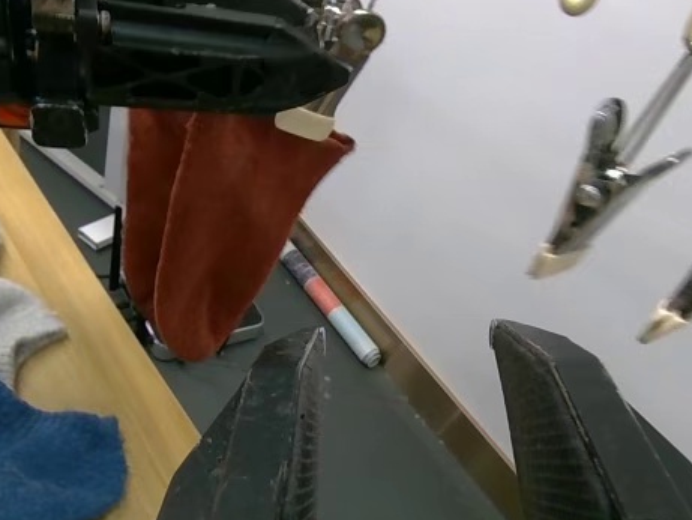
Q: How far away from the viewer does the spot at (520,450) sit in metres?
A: about 0.087m
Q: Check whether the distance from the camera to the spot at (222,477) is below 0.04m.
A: no
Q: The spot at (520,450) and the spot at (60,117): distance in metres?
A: about 0.144m
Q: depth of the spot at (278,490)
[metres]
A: about 0.061m
